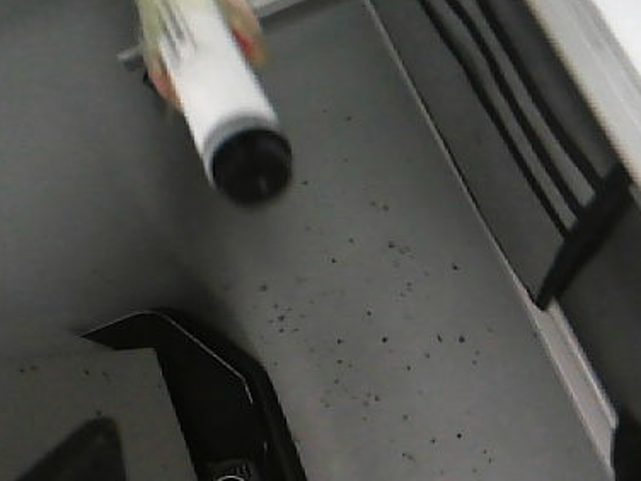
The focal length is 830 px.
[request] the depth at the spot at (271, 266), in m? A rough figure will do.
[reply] Looks like 1.13 metres.
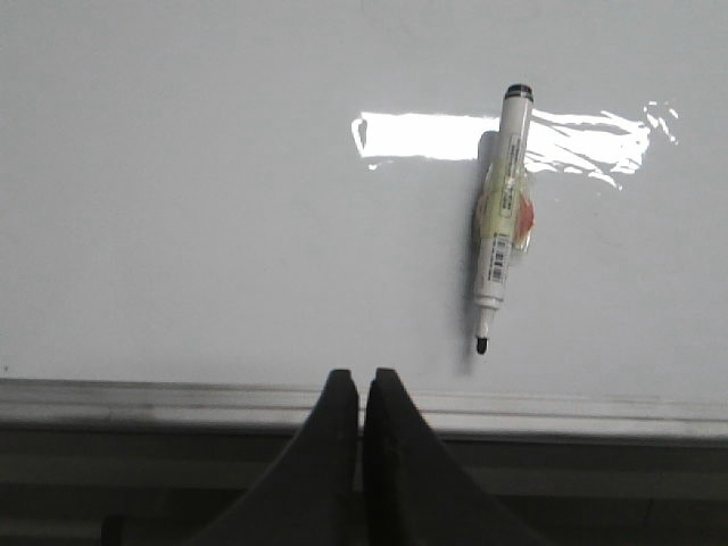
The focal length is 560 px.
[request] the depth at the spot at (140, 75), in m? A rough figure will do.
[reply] Looks like 0.30 metres.
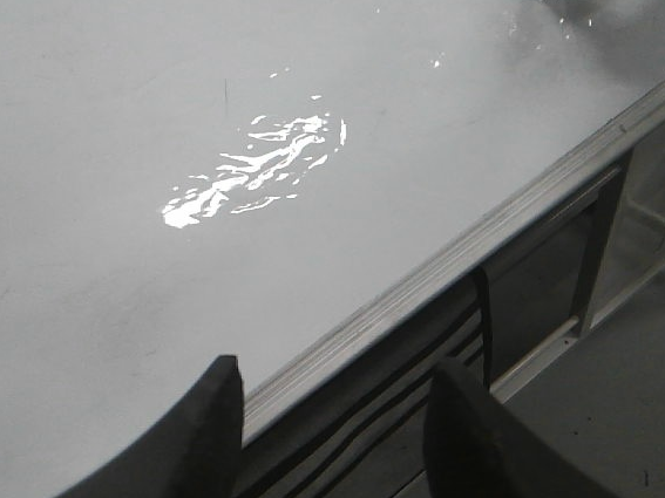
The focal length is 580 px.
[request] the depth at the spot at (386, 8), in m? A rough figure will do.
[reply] Looks like 0.29 metres.
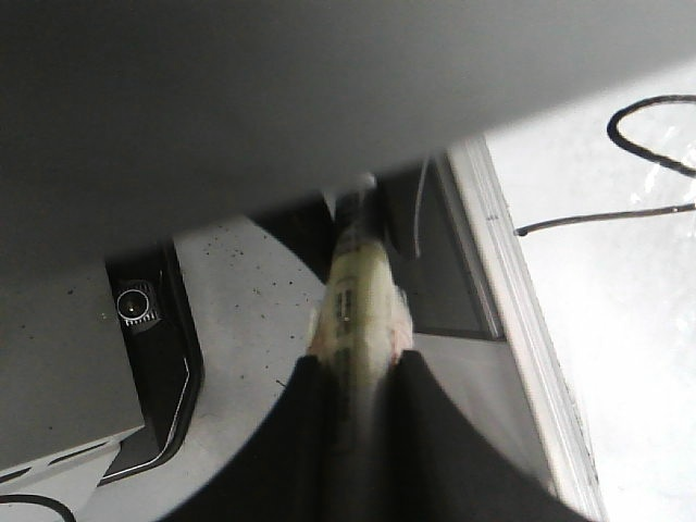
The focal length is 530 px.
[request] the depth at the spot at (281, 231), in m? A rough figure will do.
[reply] Looks like 0.14 metres.
